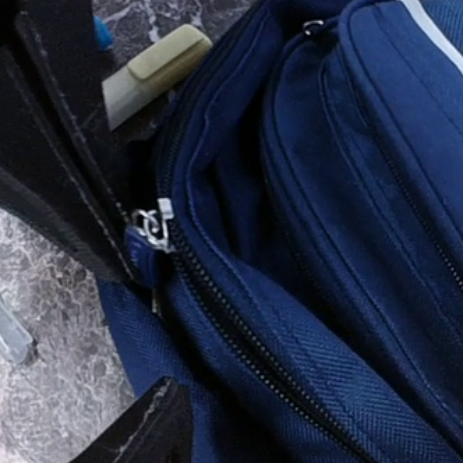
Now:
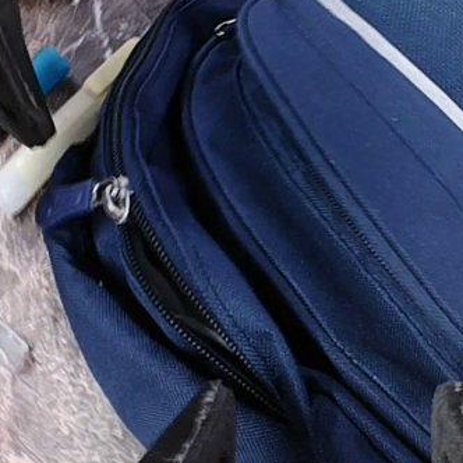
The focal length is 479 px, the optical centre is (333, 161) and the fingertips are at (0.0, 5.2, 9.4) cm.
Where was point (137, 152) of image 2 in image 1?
[191, 167]
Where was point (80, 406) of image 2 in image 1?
[83, 411]
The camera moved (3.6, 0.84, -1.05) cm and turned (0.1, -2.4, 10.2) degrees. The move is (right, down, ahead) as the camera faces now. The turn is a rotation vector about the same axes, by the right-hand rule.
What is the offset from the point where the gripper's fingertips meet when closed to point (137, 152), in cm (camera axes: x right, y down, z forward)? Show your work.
In image 1: (191, 167)
Lens distortion: too large to triangulate
Depth ≈ 13.9 cm
Right of the camera ≈ -6.0 cm
Down from the camera ≈ -0.3 cm
Offset = (right, down, depth) - fingertips = (-6.0, -0.3, 13.9) - (0.0, 5.2, 9.4) = (-6.0, -5.5, 4.5) cm
Between the fingers? no
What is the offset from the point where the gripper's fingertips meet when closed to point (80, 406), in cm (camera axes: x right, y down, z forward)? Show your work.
In image 1: (83, 411)
Lens distortion: too large to triangulate
Depth ≈ 15.7 cm
Right of the camera ≈ -10.2 cm
Down from the camera ≈ 9.9 cm
Offset = (right, down, depth) - fingertips = (-10.2, 9.9, 15.7) - (0.0, 5.2, 9.4) = (-10.2, 4.7, 6.3) cm
Between the fingers? no
